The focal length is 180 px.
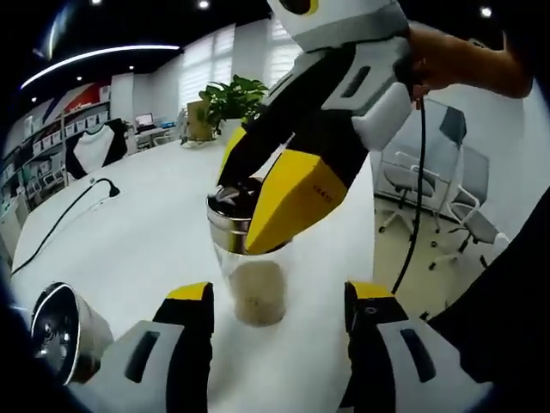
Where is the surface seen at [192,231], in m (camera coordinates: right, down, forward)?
(-0.136, 0.041, 0.255)

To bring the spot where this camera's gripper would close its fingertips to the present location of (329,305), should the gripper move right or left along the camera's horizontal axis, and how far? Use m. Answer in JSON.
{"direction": "right", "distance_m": 0.053}

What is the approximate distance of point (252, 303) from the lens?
0.12 metres

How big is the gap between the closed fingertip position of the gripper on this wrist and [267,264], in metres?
0.03

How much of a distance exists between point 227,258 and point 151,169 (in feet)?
2.02

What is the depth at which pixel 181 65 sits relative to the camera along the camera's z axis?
107.44 inches

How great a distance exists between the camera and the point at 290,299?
0.17 metres

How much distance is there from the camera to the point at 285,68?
2.00m

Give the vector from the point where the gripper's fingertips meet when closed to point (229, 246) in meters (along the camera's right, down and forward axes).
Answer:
(-0.024, -0.029, -0.034)

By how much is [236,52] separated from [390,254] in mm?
3478

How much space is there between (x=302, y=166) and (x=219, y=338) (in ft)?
0.52

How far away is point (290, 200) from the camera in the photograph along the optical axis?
63 millimetres

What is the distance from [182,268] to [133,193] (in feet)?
1.07

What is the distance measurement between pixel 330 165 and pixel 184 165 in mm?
606

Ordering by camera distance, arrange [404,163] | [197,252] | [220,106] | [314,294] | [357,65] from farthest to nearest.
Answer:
1. [404,163]
2. [220,106]
3. [197,252]
4. [314,294]
5. [357,65]

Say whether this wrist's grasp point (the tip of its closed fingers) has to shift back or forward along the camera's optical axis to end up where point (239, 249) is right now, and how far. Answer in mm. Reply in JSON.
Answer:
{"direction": "back", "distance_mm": 34}

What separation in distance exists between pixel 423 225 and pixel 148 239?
7.639 ft

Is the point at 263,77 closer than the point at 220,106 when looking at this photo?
No

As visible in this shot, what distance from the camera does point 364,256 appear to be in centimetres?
22.3

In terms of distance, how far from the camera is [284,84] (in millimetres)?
105

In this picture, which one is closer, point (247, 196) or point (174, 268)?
point (247, 196)

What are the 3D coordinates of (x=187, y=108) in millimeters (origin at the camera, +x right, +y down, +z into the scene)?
(-581, -596, 904)

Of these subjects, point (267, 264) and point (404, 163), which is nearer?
point (267, 264)

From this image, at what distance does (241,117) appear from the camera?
0.81 meters

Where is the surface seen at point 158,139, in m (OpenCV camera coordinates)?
(-1.671, -0.884, 1.939)

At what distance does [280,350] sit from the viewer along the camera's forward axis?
0.387 feet

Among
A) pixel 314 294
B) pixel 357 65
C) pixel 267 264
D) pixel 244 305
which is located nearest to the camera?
pixel 357 65
